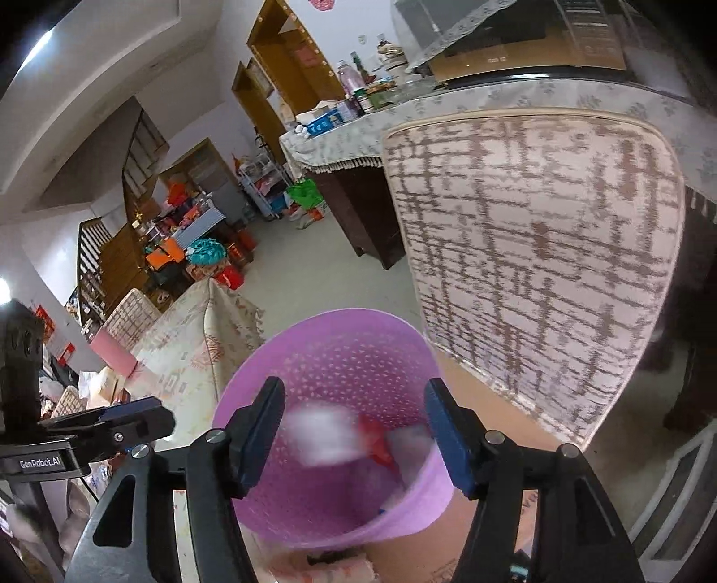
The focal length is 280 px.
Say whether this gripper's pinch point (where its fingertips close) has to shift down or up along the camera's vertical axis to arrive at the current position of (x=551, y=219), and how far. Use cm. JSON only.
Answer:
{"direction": "up", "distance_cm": 12.7}

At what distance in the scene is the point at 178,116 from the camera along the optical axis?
3.105 m

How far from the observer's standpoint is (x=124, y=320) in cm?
88.2

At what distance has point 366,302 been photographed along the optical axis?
1548mm

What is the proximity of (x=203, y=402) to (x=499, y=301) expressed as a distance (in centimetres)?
41.7

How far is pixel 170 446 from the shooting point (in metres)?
0.268

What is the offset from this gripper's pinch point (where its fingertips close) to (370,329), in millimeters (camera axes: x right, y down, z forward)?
(15, -18, 131)

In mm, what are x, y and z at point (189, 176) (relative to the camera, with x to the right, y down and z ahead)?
(-2885, -2346, 3799)

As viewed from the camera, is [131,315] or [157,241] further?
[157,241]

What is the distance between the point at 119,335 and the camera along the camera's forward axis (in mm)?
882

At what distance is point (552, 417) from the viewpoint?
34.3 centimetres

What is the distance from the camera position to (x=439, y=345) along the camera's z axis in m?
0.559

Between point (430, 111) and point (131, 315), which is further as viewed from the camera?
point (131, 315)

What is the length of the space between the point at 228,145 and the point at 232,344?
16.170ft

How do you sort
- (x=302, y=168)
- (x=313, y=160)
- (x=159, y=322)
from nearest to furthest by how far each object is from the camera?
(x=159, y=322), (x=313, y=160), (x=302, y=168)

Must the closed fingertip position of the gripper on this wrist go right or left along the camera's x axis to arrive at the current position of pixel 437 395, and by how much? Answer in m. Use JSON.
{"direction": "right", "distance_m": 0.032}

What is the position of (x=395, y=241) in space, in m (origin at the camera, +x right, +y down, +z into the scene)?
(0.250, -0.412, 1.624)

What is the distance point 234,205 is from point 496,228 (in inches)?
195.58

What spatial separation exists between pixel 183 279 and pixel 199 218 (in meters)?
0.693

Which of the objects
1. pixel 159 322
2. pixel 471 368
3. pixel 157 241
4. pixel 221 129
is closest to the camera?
pixel 471 368

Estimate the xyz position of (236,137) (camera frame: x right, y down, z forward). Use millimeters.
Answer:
(-2061, -3019, 3826)

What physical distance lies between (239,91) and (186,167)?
70.42 inches

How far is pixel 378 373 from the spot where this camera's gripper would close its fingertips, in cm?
16.9

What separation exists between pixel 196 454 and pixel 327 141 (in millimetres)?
1267

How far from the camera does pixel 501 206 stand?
0.850ft

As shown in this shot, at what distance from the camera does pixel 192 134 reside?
3.445 meters

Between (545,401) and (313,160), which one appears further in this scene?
(313,160)
